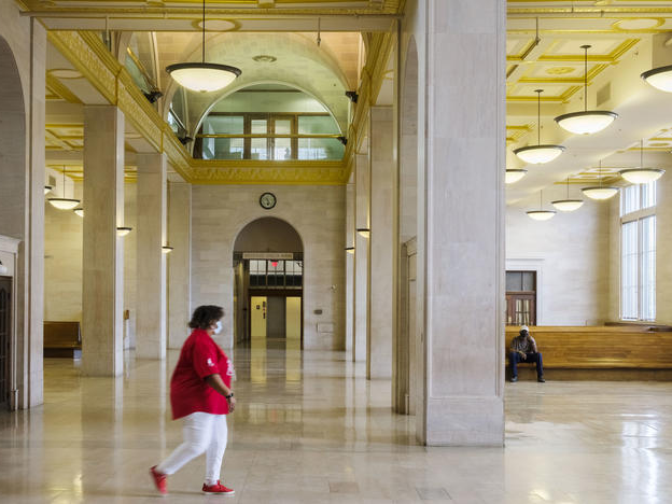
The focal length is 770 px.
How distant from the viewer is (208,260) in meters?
25.8

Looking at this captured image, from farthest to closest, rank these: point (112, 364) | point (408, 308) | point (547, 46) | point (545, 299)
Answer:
1. point (545, 299)
2. point (112, 364)
3. point (547, 46)
4. point (408, 308)

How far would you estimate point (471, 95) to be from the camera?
804 centimetres

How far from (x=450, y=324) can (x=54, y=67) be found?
8.63 meters

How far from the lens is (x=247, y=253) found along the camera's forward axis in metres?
27.0

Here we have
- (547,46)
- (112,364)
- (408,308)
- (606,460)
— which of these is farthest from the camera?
(112,364)

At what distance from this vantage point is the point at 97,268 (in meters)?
15.4

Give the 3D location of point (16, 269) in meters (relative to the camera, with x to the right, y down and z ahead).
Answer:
(-4.43, 0.25, 10.72)

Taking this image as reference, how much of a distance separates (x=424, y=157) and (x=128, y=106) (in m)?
10.2

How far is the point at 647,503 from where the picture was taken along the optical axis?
5651 millimetres

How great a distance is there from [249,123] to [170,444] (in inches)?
736

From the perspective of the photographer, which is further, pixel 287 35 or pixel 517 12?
pixel 287 35

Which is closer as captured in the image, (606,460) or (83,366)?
(606,460)

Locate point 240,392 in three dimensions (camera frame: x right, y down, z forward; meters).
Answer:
(-1.57, 2.31, 12.67)

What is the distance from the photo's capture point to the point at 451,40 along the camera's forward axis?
8056mm

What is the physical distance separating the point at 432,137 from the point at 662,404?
647 centimetres

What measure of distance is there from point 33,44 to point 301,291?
18606 mm

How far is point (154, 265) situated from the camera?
1983 cm

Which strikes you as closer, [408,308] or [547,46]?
[408,308]

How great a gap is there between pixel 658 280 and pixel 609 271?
15.8ft

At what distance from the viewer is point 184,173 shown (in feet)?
79.4

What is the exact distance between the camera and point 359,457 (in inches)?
288

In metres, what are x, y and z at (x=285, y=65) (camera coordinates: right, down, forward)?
(-1.52, -5.66, 23.29)
